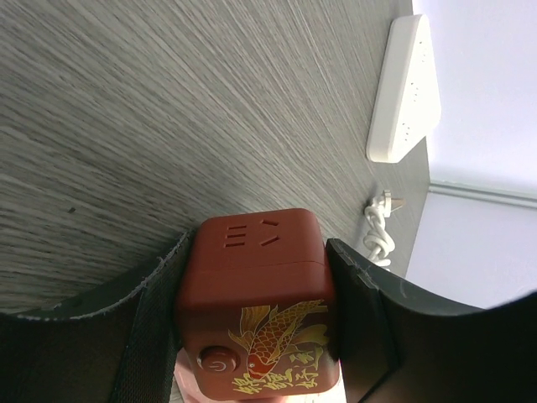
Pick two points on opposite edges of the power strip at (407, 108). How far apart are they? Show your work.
Actual size ≈ 14.8 cm
Endpoints: (397, 162), (425, 16)
Size in pixels = sqrt((425 - 397)^2 + (162 - 16)^2) = 149 px
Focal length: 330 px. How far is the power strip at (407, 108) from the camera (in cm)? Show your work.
Distance = focal length * actual size / size in pixels = 330 * 14.8 / 149 = 32.8 cm
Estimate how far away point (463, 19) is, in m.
0.397
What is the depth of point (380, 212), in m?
0.375
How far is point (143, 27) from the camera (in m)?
0.115
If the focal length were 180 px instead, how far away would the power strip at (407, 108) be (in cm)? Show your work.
Distance = focal length * actual size / size in pixels = 180 * 14.8 / 149 = 17.9 cm
